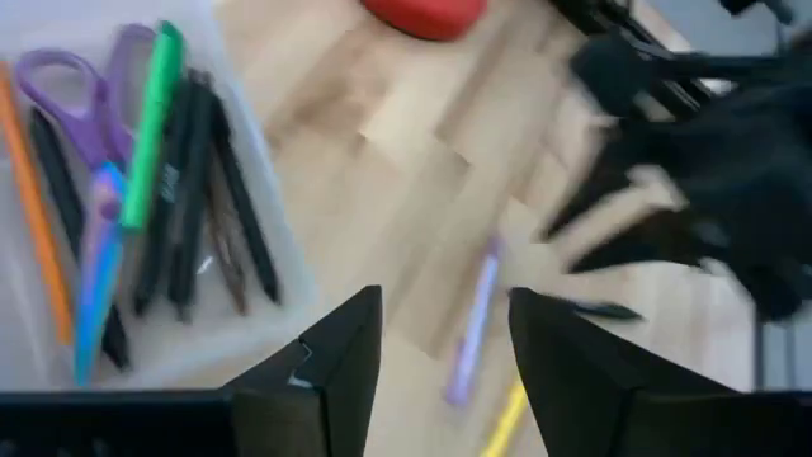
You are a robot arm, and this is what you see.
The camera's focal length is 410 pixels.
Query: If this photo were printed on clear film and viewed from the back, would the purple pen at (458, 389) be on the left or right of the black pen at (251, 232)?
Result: left
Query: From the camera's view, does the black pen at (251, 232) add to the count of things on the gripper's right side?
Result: no
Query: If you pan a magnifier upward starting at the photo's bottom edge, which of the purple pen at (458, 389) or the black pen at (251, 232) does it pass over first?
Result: the purple pen
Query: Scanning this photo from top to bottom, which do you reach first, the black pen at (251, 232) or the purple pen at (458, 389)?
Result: the black pen
